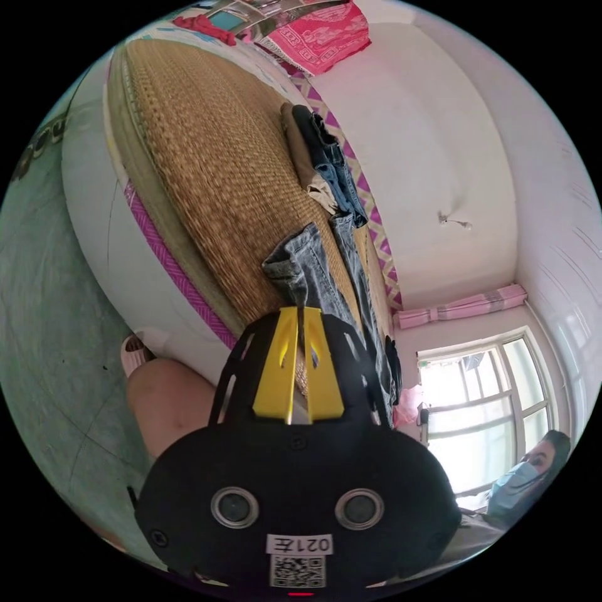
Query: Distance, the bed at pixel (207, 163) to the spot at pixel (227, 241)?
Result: 159mm
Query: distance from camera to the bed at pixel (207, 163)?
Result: 218mm
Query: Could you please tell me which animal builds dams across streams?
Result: The beaver.
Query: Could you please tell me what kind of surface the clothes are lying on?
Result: They are lying on a woven, straw-like mat on what looks like a bed.
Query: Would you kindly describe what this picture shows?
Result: A fisheye view shows a black gripper with yellow jaws near some grey trousers and a pile of folded clothes on a woven mat, with a bright window and a person wearing a face mask at the right.
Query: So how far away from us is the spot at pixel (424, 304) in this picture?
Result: 3449mm
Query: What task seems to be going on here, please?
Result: Someone seems to be using a gripper to handle or fold trousers.
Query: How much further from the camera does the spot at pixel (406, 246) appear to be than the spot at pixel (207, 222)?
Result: 2613mm
